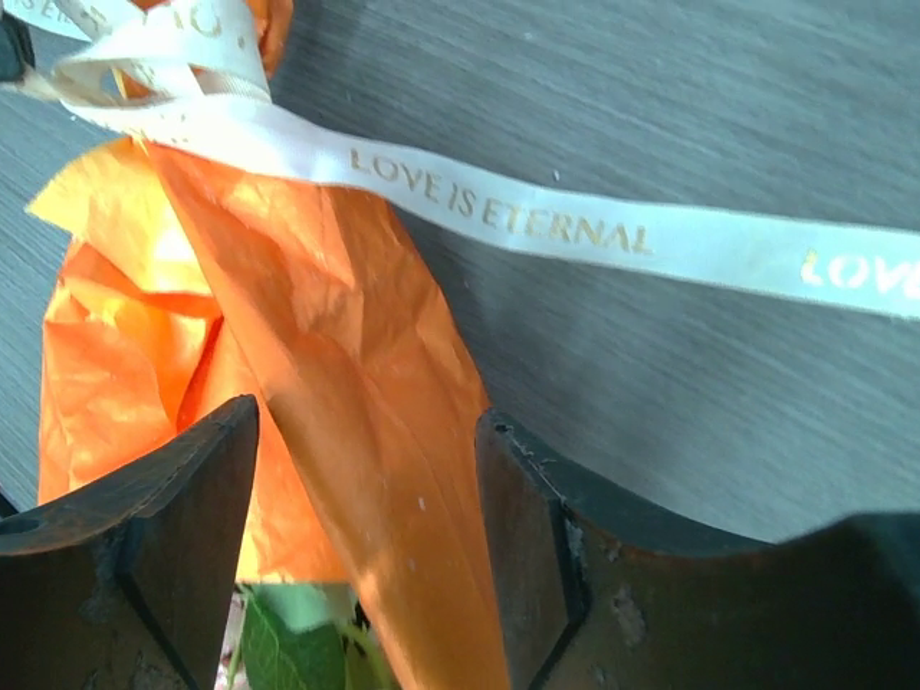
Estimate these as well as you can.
Should someone push the limp cream ribbon near (903, 273) leftward, as the camera sees it, to bring it within the gripper's reach?
a. no
b. yes
b
To line up the gripper with the limp cream ribbon near (903, 273), which way, right or left, should the limp cream ribbon near (903, 273) be moved in the camera's view?
a. left
b. right
a
